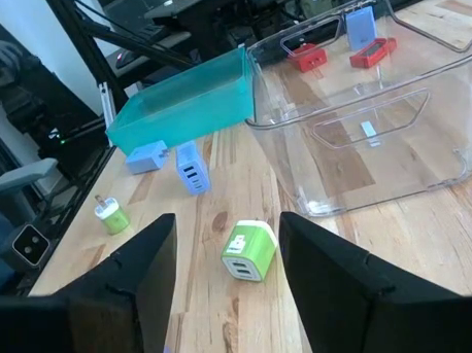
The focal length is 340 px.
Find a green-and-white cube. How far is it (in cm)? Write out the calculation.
Location: (247, 255)
Endpoints: (237, 278), (262, 221)
Size in the image = √((262 - 237)² + (278 - 221)²) = 62 px
Actual size ≈ 5.1 cm
Depth = focal length · actual size / size in the image = 340 · 5.1 / 62 = 28.0 cm
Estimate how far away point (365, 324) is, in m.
0.062
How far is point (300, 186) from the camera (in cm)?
27.4
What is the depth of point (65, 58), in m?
3.471
